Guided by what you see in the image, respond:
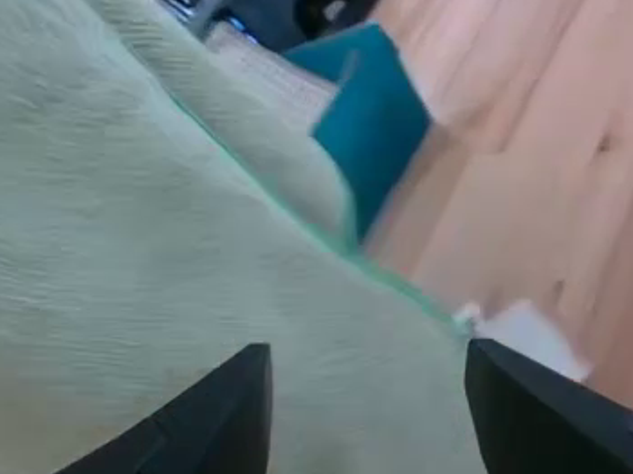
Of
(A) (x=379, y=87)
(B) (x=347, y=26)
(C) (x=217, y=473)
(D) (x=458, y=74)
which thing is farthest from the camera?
(B) (x=347, y=26)

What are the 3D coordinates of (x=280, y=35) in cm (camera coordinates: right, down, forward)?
(-20.8, -115.6, 340.5)

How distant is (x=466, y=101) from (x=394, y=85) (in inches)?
1.93

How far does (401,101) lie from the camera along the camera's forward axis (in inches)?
13.46

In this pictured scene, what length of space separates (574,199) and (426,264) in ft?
0.241

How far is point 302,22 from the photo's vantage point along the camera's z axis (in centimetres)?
61.3

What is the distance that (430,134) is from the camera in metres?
0.358

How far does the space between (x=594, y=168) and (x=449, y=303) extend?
8.4 cm

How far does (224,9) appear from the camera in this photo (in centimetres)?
328.4

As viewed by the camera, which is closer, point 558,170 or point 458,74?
point 558,170

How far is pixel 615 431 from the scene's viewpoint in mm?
68

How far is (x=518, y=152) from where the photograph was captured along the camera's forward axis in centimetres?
29.3

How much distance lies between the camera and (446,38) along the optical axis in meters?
0.422

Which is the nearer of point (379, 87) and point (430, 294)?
point (430, 294)

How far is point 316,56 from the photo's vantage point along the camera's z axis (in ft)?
1.282

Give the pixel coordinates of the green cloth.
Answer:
(0, 206)

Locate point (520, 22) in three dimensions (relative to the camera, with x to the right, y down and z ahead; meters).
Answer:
(0.126, -0.132, 0.366)

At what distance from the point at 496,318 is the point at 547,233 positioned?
0.043 meters
